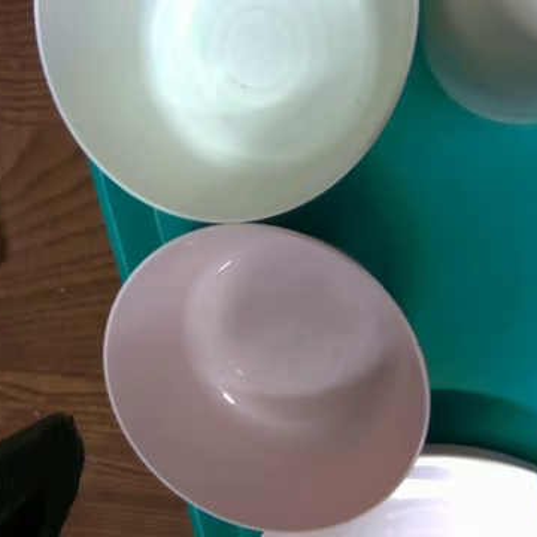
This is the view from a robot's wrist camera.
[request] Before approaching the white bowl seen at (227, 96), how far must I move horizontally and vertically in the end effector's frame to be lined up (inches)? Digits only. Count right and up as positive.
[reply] (-1.3, 2.0)
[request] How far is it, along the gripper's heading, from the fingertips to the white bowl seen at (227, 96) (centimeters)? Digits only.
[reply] 12.8
